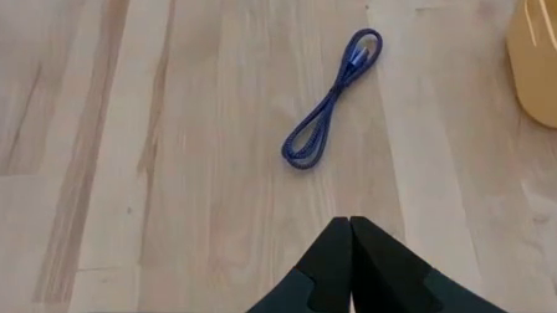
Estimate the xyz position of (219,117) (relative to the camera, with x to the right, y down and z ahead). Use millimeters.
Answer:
(-48, -32, 339)

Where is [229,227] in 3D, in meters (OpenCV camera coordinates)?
(-0.035, 0.052, 0.293)

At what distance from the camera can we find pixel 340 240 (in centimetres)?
8.7

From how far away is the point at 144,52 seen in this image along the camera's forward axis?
382 millimetres

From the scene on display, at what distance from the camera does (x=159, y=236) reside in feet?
0.97

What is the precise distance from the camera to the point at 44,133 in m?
0.35

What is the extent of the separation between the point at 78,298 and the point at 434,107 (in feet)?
0.99

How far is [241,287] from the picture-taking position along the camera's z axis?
272 mm

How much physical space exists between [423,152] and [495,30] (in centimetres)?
15.2

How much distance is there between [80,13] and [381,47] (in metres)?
0.30

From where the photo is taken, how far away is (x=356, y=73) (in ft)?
1.12

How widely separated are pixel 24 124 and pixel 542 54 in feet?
1.35

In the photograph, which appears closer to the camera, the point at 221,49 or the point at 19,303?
the point at 19,303

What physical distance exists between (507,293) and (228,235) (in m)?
0.19

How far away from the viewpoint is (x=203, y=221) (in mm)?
298

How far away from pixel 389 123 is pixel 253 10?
178mm

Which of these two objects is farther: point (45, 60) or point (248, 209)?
point (45, 60)

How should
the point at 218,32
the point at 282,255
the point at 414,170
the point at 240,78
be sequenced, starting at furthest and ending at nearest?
the point at 218,32, the point at 240,78, the point at 414,170, the point at 282,255

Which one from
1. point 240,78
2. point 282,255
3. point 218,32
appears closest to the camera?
point 282,255

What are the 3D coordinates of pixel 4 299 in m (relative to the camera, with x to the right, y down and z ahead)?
(-0.186, 0.098, 0.284)

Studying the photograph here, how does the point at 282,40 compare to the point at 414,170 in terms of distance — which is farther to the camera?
the point at 282,40

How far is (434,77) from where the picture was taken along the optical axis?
1.115ft

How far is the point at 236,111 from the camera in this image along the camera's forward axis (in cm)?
34.1
